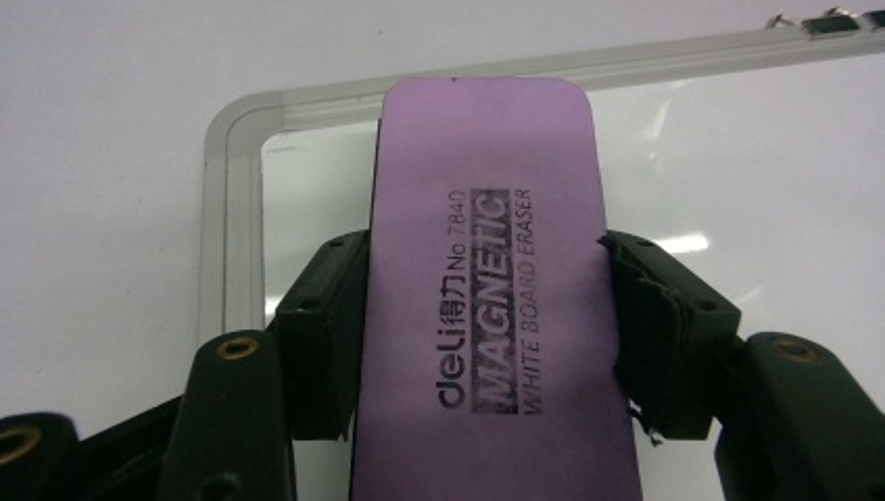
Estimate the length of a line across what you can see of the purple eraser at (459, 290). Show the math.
Real size ≈ 4.5 cm
Edge pixels: (368, 290), (608, 290)
Size in pixels = 608 − 368 = 240 px
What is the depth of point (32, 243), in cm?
14.3
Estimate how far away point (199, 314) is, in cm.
13.3
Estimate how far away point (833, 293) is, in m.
0.128
